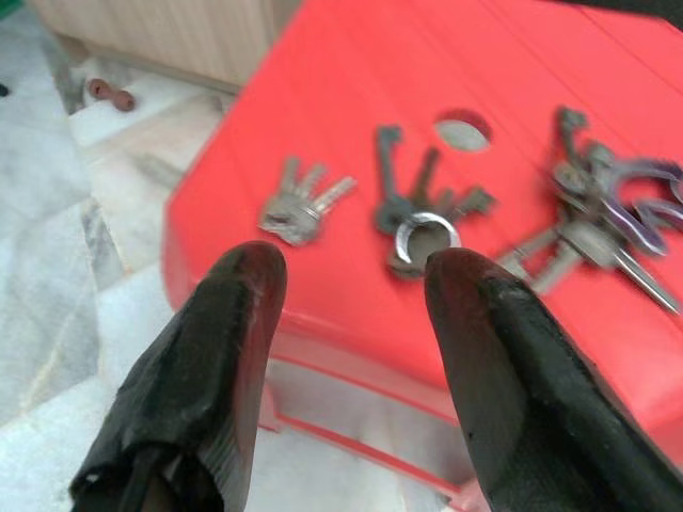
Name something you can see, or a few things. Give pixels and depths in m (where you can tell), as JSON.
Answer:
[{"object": "purple clip", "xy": [631, 226], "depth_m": 0.164}, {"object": "ring", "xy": [421, 217]}]

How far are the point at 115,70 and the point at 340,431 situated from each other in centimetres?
89.9

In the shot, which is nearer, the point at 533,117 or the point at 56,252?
the point at 533,117

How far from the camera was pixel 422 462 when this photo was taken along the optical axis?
53.5 centimetres

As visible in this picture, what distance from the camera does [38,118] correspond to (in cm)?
90.0

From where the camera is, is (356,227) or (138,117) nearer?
(356,227)

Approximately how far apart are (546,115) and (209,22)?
2.024ft

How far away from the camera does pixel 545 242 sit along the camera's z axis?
173mm

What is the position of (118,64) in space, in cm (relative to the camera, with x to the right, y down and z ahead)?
(-49.3, -42.0, 95.9)

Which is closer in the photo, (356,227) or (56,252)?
(356,227)

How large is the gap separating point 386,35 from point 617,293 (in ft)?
0.59

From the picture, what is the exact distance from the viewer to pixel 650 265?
16.4 cm

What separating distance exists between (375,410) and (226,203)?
44.8cm

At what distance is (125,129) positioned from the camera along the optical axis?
866mm

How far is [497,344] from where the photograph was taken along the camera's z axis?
6.5 centimetres

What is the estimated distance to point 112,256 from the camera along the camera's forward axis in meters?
0.72

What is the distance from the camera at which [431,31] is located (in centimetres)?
24.6

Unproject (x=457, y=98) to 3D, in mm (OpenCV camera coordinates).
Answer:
(60, -78, 217)
